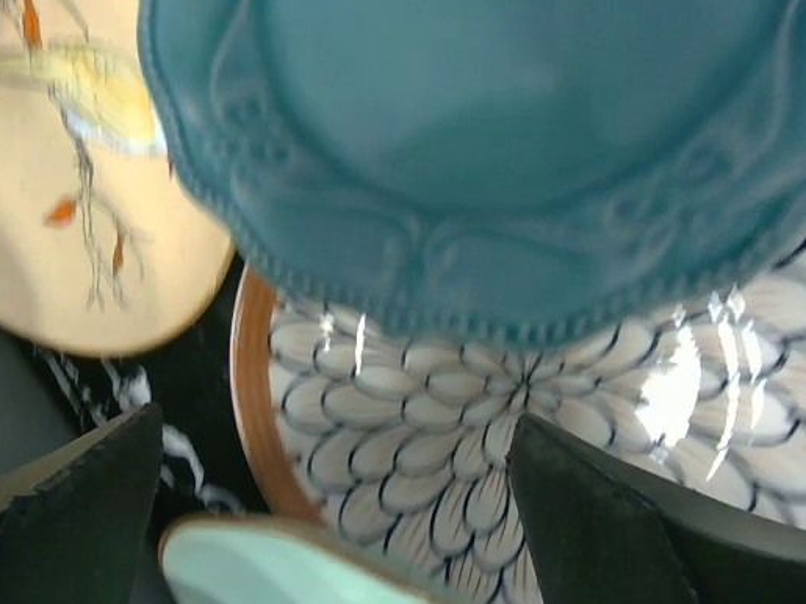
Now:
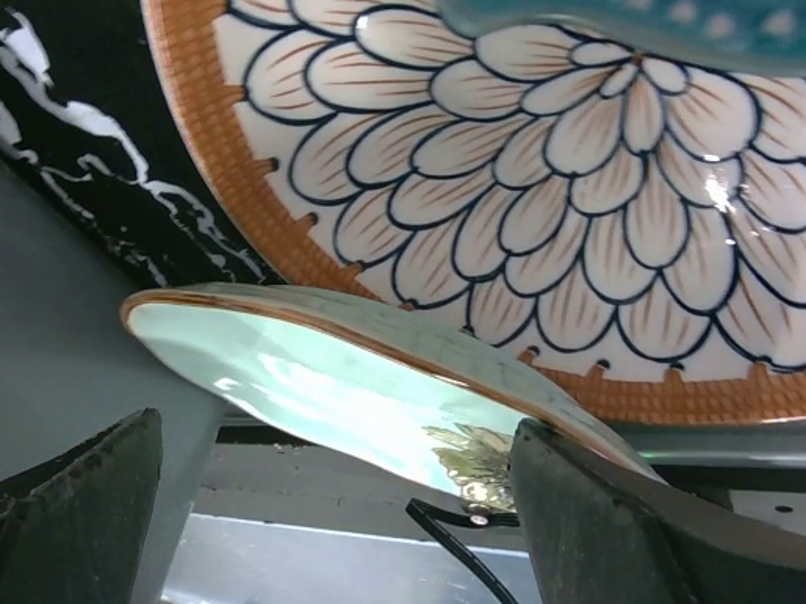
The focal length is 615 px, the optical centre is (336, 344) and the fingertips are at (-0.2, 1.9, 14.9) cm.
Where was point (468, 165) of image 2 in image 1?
[434, 465]
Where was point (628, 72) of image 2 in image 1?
[521, 396]
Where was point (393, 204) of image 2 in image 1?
[383, 495]
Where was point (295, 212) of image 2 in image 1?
[310, 496]
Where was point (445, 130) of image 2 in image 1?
[414, 441]
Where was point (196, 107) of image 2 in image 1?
[251, 415]
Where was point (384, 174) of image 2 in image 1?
[374, 472]
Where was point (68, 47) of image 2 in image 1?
[167, 392]
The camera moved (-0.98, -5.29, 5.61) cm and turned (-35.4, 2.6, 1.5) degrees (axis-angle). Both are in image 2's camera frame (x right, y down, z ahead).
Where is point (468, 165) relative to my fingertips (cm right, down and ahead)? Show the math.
Match in image 1: (434, 465)
Lens distortion: small
With the camera's turn undone = (434, 465) rotated by (35.4, -2.6, -1.5) degrees = (409, 65)
Parallax in y = 65 - 165 = -100 px
Pixels from centre = 65 - 344 = -279 px
Depth = (focal length * move down - pixels from centre * move ahead) / parallax = (615 * (-5.29) - (-279) * 5.61) / (-100) = (-3253.35 - (-1565.19)) / (-100) = -1688.16 / (-100) = 16.9 cm
Right of the camera = (x - centre x) * depth / focal length = (468 - 336) * 16.9 / 615 = 3.6 cm
Down from the camera = (y - centre y) * depth / focal length = (165 - 344) * 16.9 / 615 = -4.9 cm
Offset = (right, down, depth) - fingertips = (3.6, -4.9, 16.9) - (-0.2, 1.9, 14.9) = (3.8, -6.8, 2.0) cm
Between the fingers? no
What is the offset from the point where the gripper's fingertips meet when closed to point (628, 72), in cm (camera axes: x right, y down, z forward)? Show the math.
Match in image 1: (521, 396)
Lens distortion: small
With the camera's turn undone = (521, 396) rotated by (35.4, -2.6, -1.5) degrees = (513, -23)
Parallax in x = 513 - 628 = -115 px
Pixels from centre = 513 - 336 = 177 px
Depth = (focal length * move right - pixels from centre * move ahead) / parallax = (615 * (-0.98) - 177 * 5.61) / (-115) = (-602.7 - 992.97) / (-115) = -1595.67 / (-115) = 13.9 cm
Right of the camera = (x - centre x) * depth / focal length = (628 - 336) * 13.9 / 615 = 6.6 cm
Down from the camera = (y - centre y) * depth / focal length = (72 - 344) * 13.9 / 615 = -6.1 cm
Offset = (right, down, depth) - fingertips = (6.6, -6.1, 13.9) - (-0.2, 1.9, 14.9) = (6.8, -8.0, -1.0) cm
Between the fingers? no
